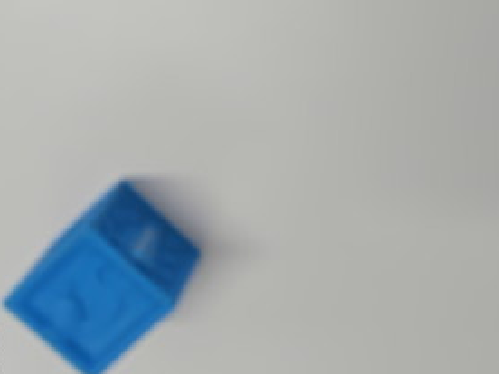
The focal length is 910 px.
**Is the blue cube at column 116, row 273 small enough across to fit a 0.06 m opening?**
no

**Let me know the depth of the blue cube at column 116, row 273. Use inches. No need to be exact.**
15

